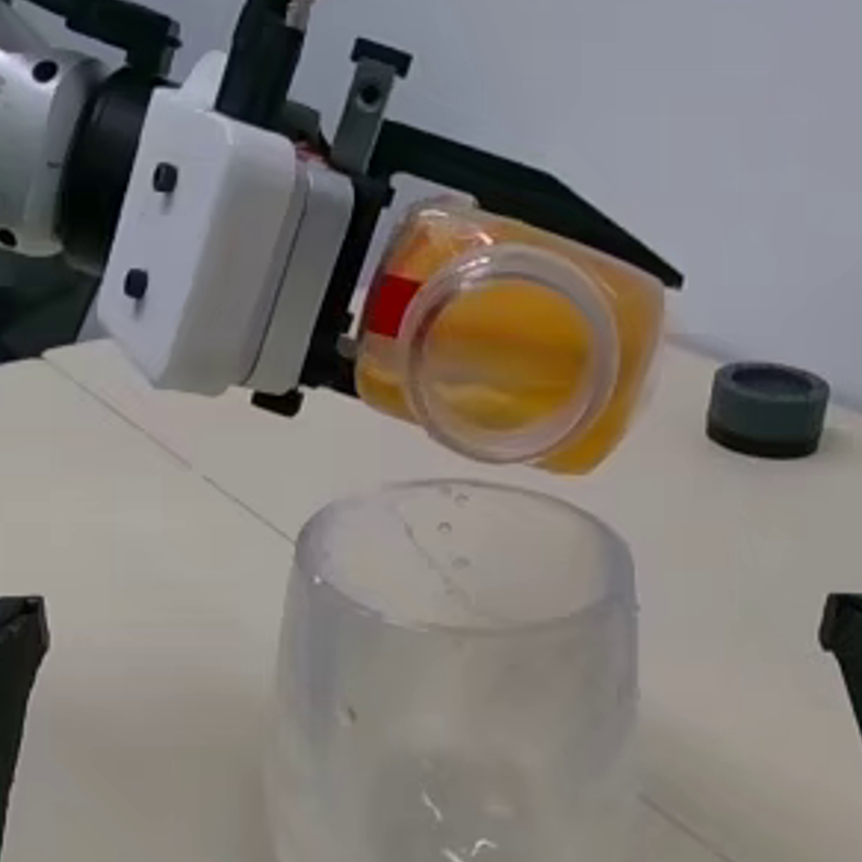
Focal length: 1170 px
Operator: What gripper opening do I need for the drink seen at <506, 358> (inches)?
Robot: I'd say 2 inches.
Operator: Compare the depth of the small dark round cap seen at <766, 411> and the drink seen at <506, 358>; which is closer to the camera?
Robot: Pretty sure it's the drink.
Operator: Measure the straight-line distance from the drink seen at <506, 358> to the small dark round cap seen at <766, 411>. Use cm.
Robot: Approximately 47 centimeters.
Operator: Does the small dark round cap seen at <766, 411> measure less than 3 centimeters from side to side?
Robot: no
